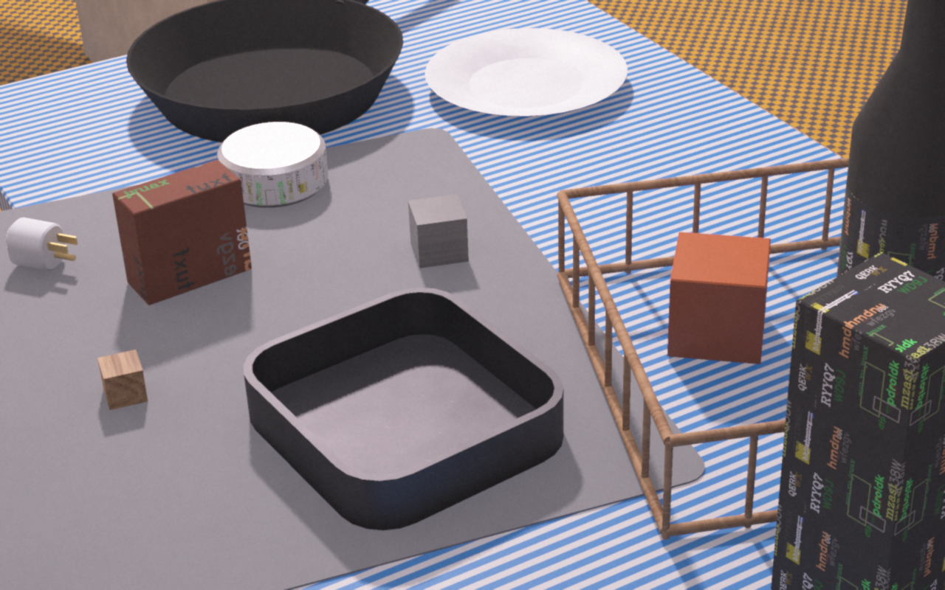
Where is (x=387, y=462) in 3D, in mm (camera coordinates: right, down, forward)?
(-52, 103, 1028)

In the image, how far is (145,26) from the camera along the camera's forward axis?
268.7cm

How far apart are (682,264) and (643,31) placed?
81.91 inches

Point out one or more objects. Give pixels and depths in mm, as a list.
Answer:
- cube (122, 379): 1079 mm

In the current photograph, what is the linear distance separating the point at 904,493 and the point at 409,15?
2.985ft

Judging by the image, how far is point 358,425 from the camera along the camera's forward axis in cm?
106.1

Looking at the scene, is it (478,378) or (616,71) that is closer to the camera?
(478,378)

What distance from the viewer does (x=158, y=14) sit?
102.53 inches

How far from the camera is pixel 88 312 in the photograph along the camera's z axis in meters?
1.186

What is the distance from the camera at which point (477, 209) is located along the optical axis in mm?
1290

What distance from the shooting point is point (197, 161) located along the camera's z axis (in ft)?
4.507

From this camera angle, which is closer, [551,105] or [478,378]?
[478,378]

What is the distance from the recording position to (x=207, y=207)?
118.0cm

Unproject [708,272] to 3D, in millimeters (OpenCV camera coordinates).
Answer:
(154, -15, 1089)

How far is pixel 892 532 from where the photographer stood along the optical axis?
0.834m

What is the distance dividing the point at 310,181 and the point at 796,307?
1.849 ft

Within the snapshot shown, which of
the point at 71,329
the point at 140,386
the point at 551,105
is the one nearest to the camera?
the point at 140,386

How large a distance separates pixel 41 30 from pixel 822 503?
8.608 ft
